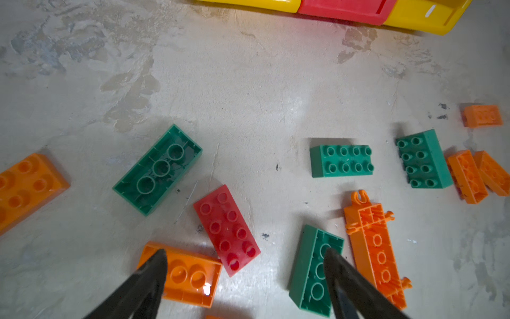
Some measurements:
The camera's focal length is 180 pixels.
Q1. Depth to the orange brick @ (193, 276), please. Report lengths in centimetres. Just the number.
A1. 14.8

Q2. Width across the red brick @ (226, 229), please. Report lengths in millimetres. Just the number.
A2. 32

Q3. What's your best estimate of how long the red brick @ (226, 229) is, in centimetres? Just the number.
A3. 6.4

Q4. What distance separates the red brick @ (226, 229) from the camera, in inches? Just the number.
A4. 6.0

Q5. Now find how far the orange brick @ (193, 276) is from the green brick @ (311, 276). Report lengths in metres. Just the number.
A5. 0.107

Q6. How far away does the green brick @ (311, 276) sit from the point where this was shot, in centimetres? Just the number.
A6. 16.5

